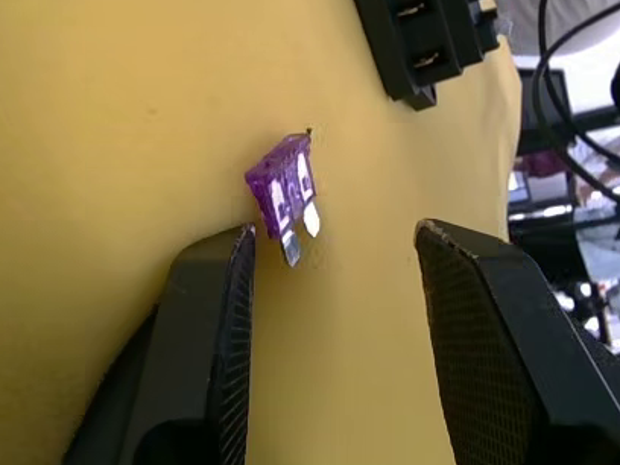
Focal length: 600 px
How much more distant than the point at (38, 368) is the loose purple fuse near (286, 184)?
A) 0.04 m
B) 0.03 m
A
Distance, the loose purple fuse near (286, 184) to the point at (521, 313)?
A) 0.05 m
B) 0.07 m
A
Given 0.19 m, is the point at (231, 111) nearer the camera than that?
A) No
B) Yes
B
